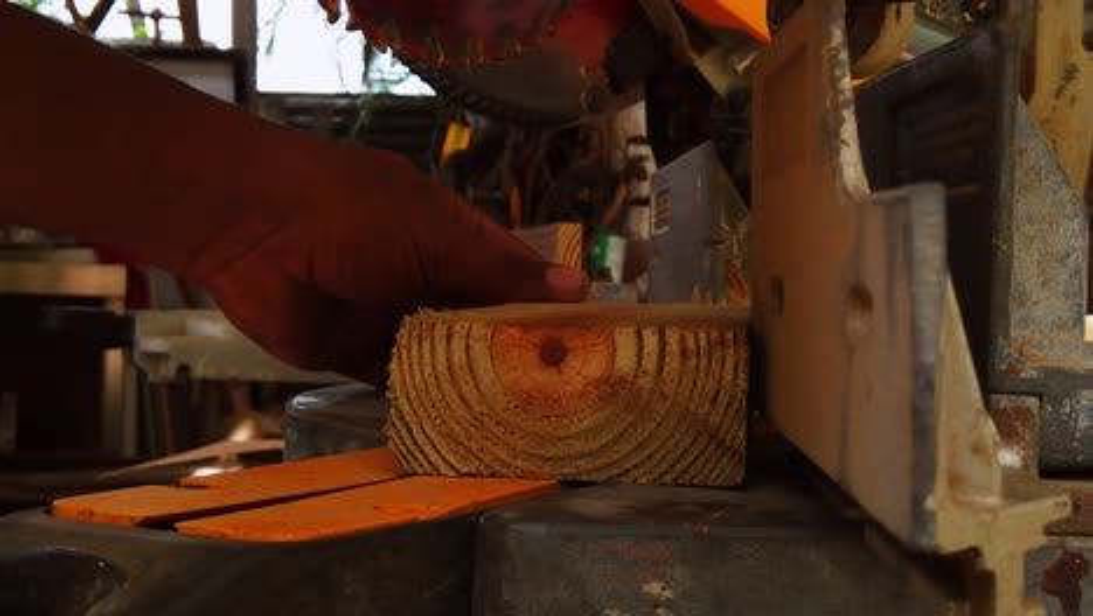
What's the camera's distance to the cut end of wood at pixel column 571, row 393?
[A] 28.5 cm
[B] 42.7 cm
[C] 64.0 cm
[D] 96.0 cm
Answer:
[B] 42.7 cm
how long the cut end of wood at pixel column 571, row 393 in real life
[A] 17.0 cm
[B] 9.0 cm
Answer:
[B] 9.0 cm
